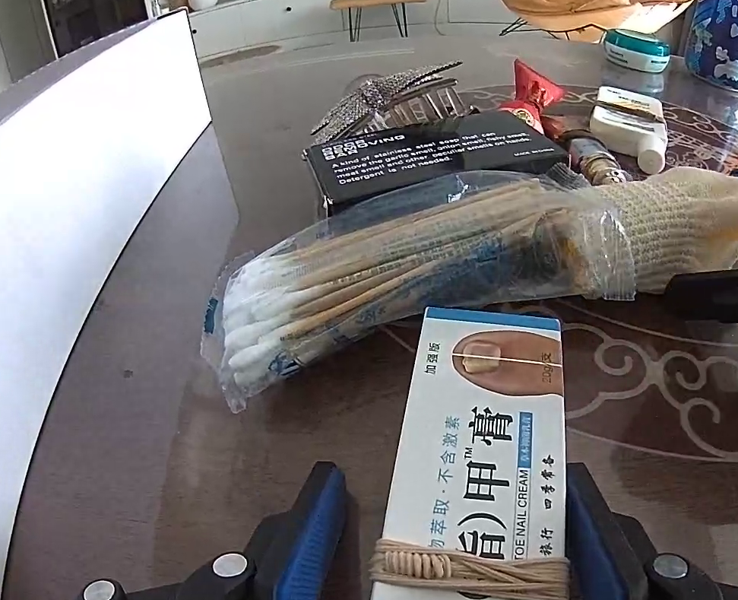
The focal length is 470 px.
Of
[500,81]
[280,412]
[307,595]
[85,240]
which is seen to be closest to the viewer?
[307,595]

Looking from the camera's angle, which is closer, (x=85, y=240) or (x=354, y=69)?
(x=85, y=240)

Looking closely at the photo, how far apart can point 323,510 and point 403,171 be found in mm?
128

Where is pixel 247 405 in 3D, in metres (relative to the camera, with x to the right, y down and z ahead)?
(-0.041, 0.034, 0.150)

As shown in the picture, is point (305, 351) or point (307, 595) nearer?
point (307, 595)

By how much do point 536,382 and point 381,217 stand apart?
77 millimetres

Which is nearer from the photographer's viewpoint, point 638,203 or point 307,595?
point 307,595

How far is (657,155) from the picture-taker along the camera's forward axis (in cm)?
21.7

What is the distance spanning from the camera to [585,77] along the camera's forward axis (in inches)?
14.13

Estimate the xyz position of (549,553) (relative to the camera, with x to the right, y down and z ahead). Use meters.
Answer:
(0.037, 0.053, 0.082)

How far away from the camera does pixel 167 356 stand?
0.172m

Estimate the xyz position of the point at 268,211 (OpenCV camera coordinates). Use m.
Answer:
(-0.052, -0.046, 0.235)

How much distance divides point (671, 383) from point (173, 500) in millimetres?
169

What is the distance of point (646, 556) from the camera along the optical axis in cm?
6.6

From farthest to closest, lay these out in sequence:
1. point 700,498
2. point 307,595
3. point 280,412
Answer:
point 280,412
point 700,498
point 307,595

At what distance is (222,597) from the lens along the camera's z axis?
65mm

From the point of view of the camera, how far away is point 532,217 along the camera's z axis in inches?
5.61

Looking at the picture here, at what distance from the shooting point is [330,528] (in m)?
0.103

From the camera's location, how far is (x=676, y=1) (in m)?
1.399

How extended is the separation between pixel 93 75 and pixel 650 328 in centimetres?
28.3

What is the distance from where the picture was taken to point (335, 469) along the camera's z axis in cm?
11.5

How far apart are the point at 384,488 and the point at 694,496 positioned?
93 millimetres

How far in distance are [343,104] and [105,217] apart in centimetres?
13.4
